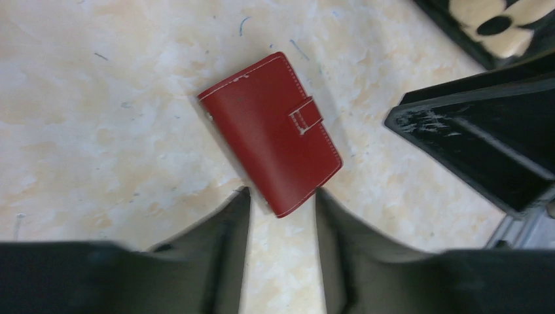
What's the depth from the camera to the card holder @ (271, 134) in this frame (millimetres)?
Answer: 204 mm
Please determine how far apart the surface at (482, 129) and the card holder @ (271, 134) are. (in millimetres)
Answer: 125 mm
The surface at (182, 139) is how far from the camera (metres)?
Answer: 0.189 m
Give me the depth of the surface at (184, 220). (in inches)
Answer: 7.3 in
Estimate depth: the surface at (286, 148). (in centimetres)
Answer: 20.9 cm
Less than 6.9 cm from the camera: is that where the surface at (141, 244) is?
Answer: no
